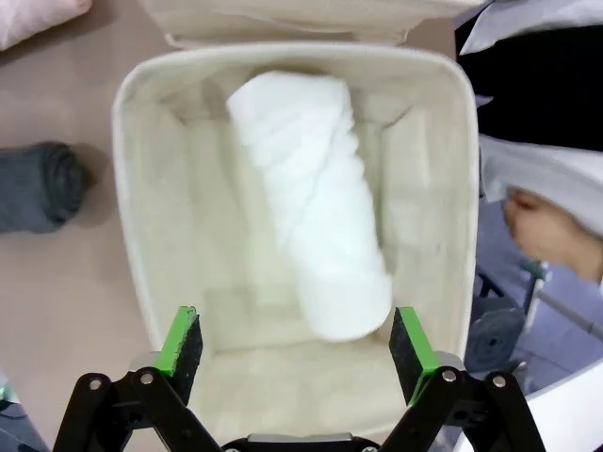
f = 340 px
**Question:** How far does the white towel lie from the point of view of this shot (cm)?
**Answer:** 22.7 cm

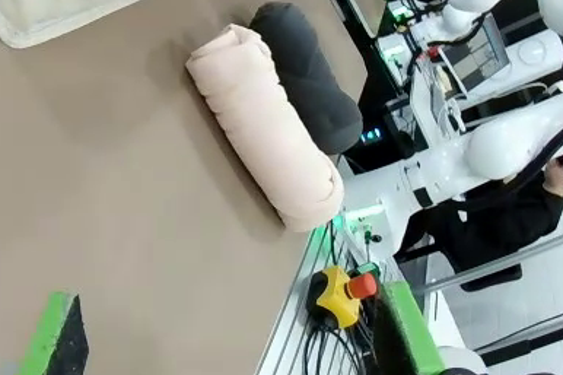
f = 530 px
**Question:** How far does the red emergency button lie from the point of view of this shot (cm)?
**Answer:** 81.2 cm

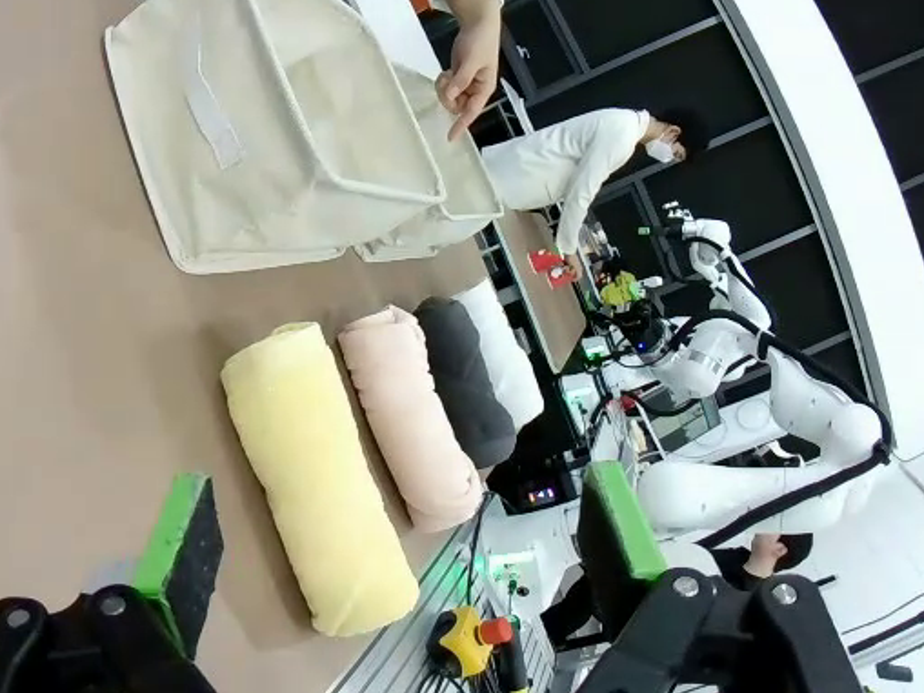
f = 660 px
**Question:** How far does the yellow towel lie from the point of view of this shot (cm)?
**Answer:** 42.4 cm

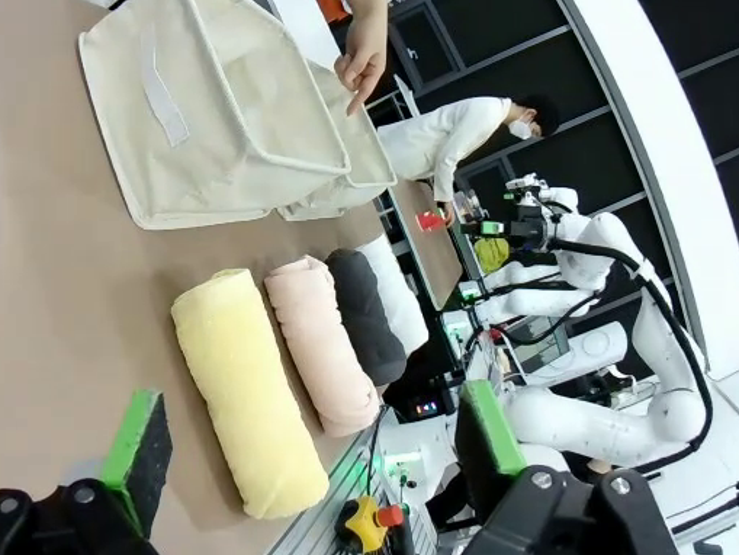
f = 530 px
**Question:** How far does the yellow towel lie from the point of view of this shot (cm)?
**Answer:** 42.4 cm

